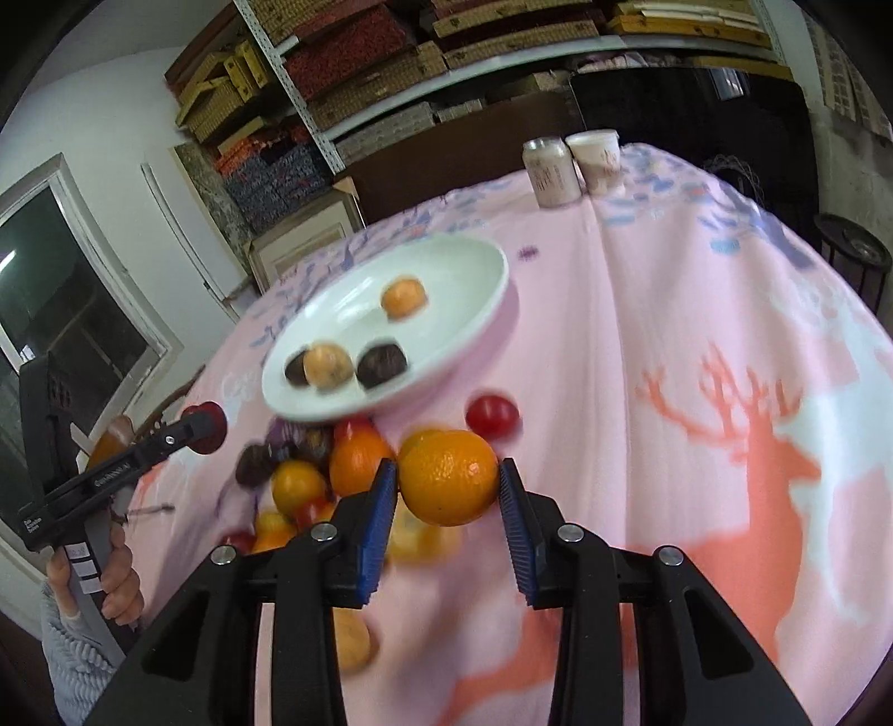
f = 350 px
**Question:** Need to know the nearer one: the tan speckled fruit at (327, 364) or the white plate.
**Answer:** The tan speckled fruit is nearer.

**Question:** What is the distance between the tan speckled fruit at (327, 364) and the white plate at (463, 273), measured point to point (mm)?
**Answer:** roughly 160 mm

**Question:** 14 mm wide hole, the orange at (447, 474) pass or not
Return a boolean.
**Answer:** false

